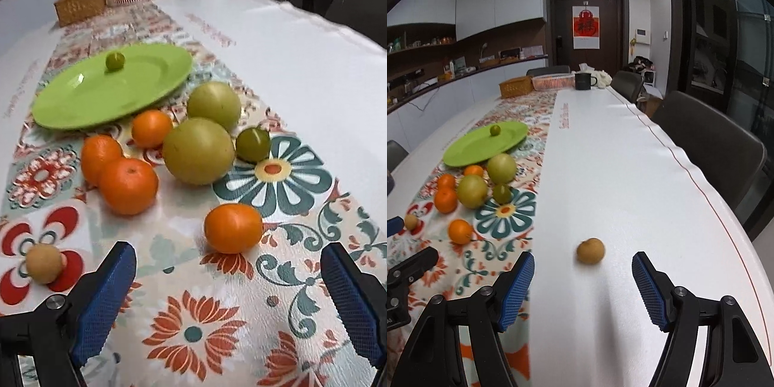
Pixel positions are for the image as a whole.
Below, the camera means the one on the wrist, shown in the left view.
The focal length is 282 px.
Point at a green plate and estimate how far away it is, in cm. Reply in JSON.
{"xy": [85, 107], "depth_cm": 30.2}
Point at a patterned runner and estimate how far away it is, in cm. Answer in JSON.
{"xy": [195, 318], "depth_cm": 14.3}
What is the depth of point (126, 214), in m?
0.184
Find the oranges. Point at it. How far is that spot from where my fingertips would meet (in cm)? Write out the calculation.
Where the fingertips would meet: at (227, 245), depth: about 13.1 cm
Oranges: at (129, 185), depth: about 17.6 cm
Forward = object depth - fingertip depth = 17.6 - 13.1 = 4.5 cm
Right of the fingertips: about -6.4 cm
Down from the fingertips: about -2.5 cm
Total distance = sqrt(forward^2 + right^2 + down^2) = sqrt(4.5^2 + (-6.4)^2 + (-2.5)^2) = 8.2 cm
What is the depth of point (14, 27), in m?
1.309
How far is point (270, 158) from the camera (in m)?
0.229
